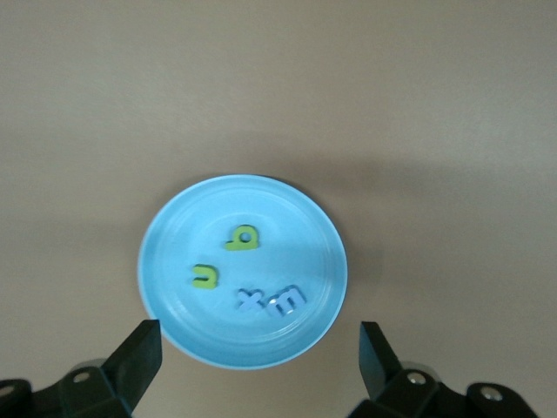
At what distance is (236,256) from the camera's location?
342mm

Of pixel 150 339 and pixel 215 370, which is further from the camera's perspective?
pixel 215 370

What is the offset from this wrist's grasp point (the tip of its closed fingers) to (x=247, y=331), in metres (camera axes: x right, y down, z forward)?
(-0.025, 0.064, 0.194)

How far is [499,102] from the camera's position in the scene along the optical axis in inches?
12.58

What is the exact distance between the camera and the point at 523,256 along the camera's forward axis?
13.90 inches

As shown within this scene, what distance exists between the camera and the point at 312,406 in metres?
0.387

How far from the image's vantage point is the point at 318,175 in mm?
331

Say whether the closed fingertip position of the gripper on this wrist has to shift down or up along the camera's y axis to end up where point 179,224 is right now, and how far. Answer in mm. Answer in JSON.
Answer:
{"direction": "up", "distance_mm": 51}

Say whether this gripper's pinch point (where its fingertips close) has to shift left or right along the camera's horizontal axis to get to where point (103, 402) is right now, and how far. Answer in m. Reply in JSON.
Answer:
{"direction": "left", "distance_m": 0.036}

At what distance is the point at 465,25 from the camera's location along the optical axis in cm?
30.5

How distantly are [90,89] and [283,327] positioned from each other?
0.299 m

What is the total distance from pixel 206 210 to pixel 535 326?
0.380 m

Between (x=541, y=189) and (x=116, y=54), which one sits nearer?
(x=116, y=54)

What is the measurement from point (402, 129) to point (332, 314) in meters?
0.193

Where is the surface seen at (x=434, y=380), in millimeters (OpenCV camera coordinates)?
(47, 52, 103)

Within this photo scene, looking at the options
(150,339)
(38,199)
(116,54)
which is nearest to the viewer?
(150,339)

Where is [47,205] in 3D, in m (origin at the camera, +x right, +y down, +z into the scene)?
(-0.232, -0.008, 0.331)

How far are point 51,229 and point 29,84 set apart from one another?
137 mm

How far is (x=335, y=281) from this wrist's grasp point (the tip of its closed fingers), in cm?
18.2

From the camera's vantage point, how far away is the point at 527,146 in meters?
0.329

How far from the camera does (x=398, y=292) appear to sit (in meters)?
0.358

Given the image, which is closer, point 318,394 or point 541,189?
point 541,189

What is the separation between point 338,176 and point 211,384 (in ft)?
0.886

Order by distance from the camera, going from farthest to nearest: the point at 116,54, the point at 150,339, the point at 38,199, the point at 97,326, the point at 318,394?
the point at 318,394 > the point at 97,326 > the point at 38,199 > the point at 116,54 > the point at 150,339

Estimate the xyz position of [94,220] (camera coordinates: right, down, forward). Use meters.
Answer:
(-0.187, 0.008, 0.335)

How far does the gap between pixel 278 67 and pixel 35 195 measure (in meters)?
0.268

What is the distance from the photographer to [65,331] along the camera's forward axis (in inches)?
14.21
